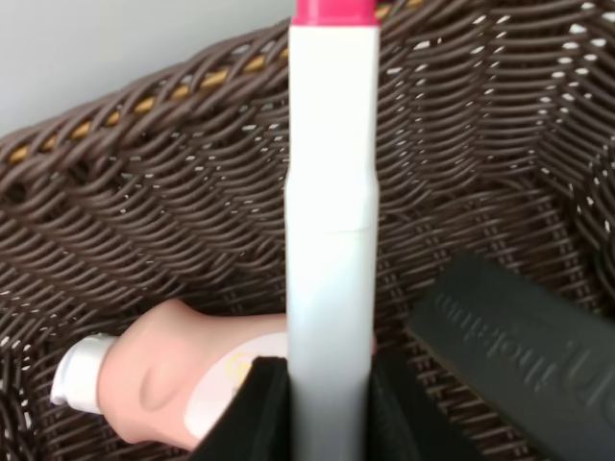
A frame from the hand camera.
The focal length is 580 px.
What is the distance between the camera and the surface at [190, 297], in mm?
240 mm.

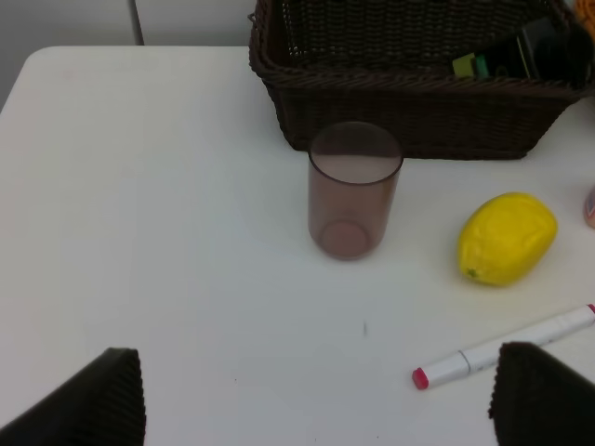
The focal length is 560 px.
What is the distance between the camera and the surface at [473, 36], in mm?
595 mm.

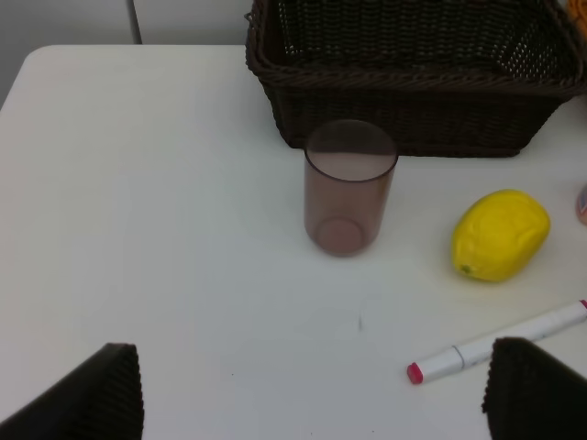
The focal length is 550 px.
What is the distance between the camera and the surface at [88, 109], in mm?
570 mm.

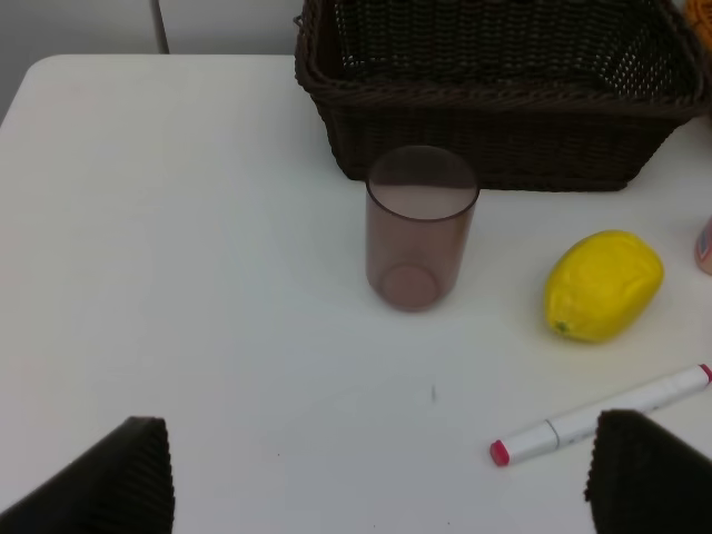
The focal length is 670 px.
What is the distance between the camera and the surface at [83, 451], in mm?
386 mm.

